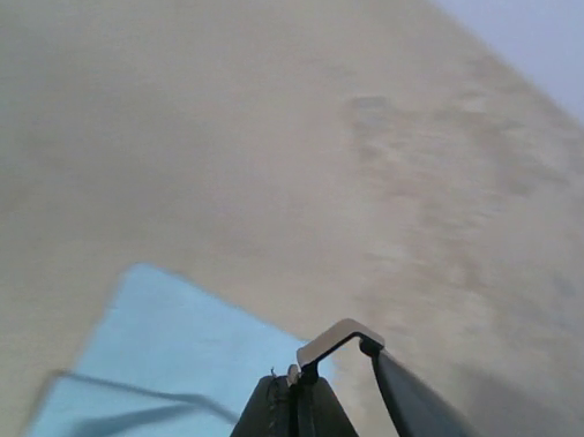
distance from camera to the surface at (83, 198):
22.0 centimeters
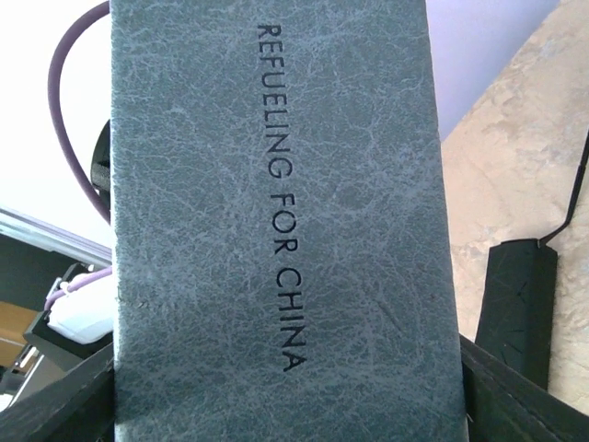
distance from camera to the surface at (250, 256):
6.8 centimeters
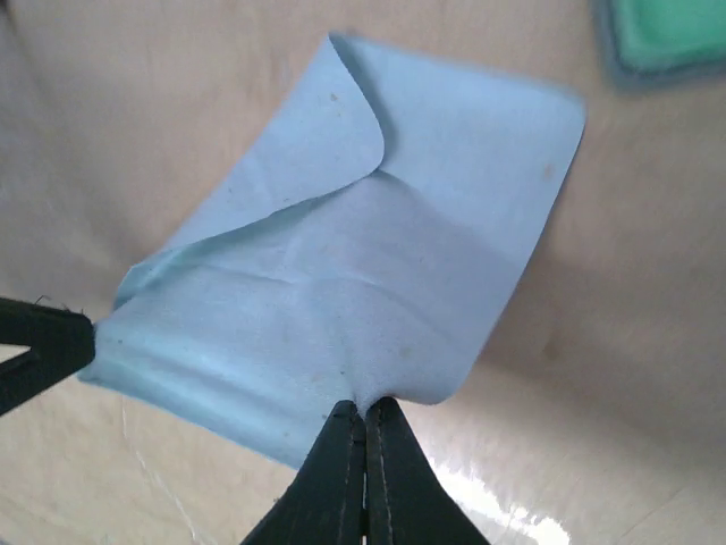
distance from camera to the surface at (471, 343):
13.2 centimeters
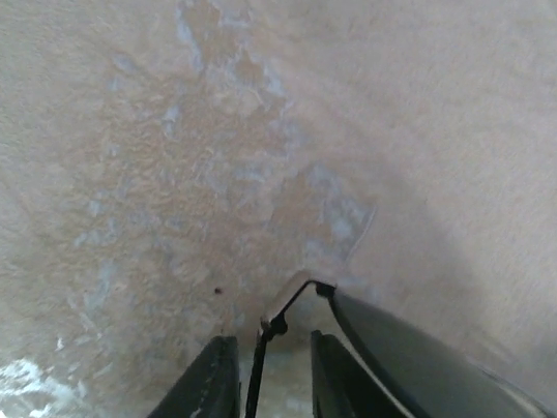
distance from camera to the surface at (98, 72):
9.3 centimeters
